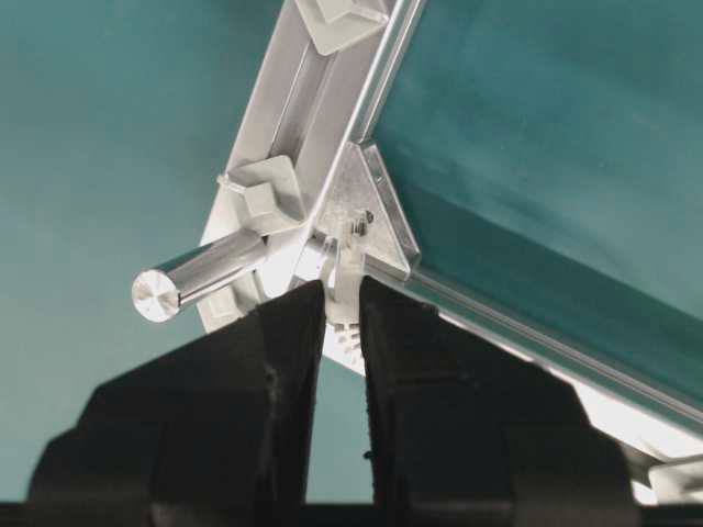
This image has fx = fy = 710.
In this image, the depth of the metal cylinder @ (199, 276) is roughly 6.5 inches.
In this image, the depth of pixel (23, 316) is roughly 10.9 inches.
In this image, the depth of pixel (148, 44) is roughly 9.3 inches.
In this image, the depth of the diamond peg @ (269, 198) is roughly 7.6 inches.
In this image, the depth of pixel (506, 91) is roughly 8.0 inches.
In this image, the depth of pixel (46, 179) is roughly 10.2 inches.
